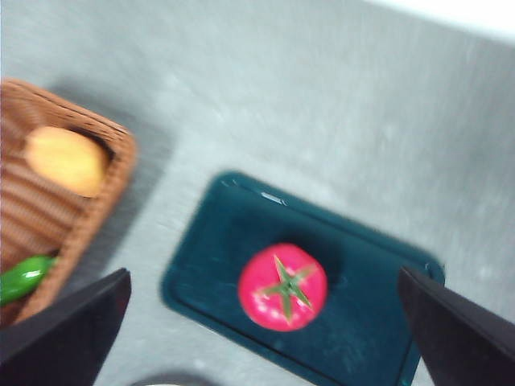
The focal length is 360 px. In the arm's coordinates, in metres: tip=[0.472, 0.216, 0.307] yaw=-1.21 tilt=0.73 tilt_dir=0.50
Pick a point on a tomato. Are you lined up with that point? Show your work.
Tomato: at (283, 281)
Spot straight below the gripper: (292, 307)
Error right in the image ≈ -0.007 m
Error up in the image ≈ 0.022 m
Image right, in the arm's axes = (cos(yaw), sin(yaw)) = (cos(-1.21), sin(-1.21)) = (0.353, -0.936)
Image up, in the arm's axes = (-sin(yaw), cos(yaw)) = (0.936, 0.353)
Move = error right × image right + error up × image up = -0.007 × (0.353, -0.936) + 0.022 × (0.936, 0.353) = (0.018, 0.014) m
Target = tip + move = (0.472, 0.216) + (0.018, 0.014) = (0.490, 0.230) m
Length of the move = √(0.018² + 0.014²) = 0.023 m
Lined up (within 0.02 m)? 0.023 ≥ 0.02, so no
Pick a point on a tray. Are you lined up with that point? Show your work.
Tray: at (356, 345)
Spot straight below the gripper: (292, 307)
Error right in the image ≈ 0.060 m
Error up in the image ≈ -0.031 m
Image right, in the arm's axes = (cos(yaw), sin(yaw)) = (cos(-1.21), sin(-1.21)) = (0.353, -0.936)
Image up, in the arm's axes = (-sin(yaw), cos(yaw)) = (0.936, 0.353)
Move = error right × image right + error up × image up = 0.060 × (0.353, -0.936) + (-0.031) × (0.936, 0.353) = (-0.008, -0.067) m
Target = tip + move = (0.472, 0.216) + (-0.008, -0.067) = (0.464, 0.149) m
Length of the move = √((-0.008)² + (-0.067)²) = 0.067 m
Lined up (within 0.02 m)? 0.067 ≥ 0.02, so no
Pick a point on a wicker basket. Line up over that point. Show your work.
Wicker basket: at (49, 220)
Spot straight below the gripper: (292, 307)
Error right in the image ≈ -0.268 m
Error up in the image ≈ 0.094 m
Image right, in the arm's axes = (cos(yaw), sin(yaw)) = (cos(-1.21), sin(-1.21)) = (0.353, -0.936)
Image up, in the arm's axes = (-sin(yaw), cos(yaw)) = (0.936, 0.353)
Move = error right × image right + error up × image up = -0.268 × (0.353, -0.936) + 0.094 × (0.936, 0.353) = (-0.007, 0.284) m
Target = tip + move = (0.472, 0.216) + (-0.007, 0.284) = (0.465, 0.500) m
Length of the move = √((-0.007)² + 0.284²) = 0.284 m
Already lined up (within 0.02 m)? 0.284 ≥ 0.02, so no
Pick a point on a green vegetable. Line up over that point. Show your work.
Green vegetable: at (20, 281)
Spot straight below the gripper: (292, 307)
Error right in the image ≈ -0.262 m
Error up in the image ≈ 0.024 m
Image right, in the arm's axes = (cos(yaw), sin(yaw)) = (cos(-1.21), sin(-1.21)) = (0.353, -0.936)
Image up, in the arm's axes = (-sin(yaw), cos(yaw)) = (0.936, 0.353)
Move = error right × image right + error up × image up = -0.262 × (0.353, -0.936) + 0.024 × (0.936, 0.353) = (-0.070, 0.254) m
Target = tip + move = (0.472, 0.216) + (-0.070, 0.254) = (0.402, 0.470) m
Length of the move = √((-0.070)² + 0.254²) = 0.263 m
Already lined up (within 0.02 m)? 0.263 ≥ 0.02, so no
